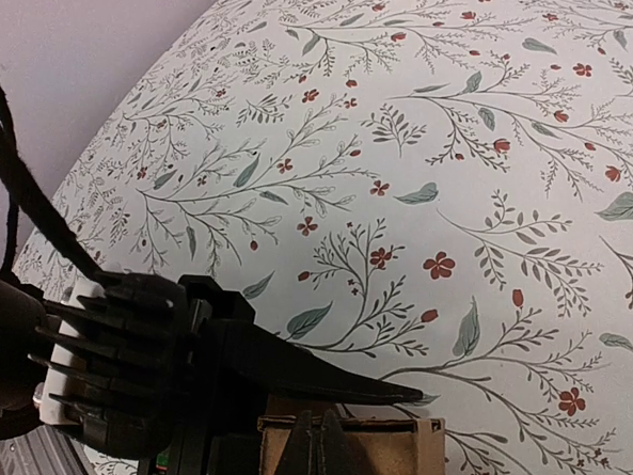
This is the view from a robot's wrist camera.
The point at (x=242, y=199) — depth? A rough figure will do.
284 mm
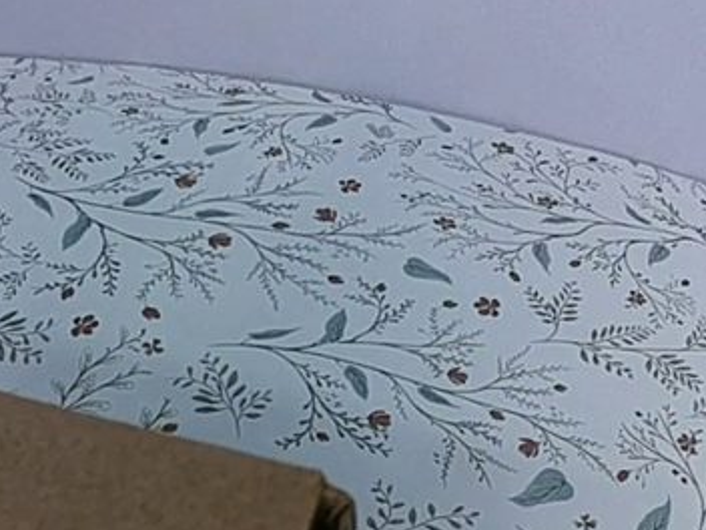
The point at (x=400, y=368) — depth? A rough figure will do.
362 mm
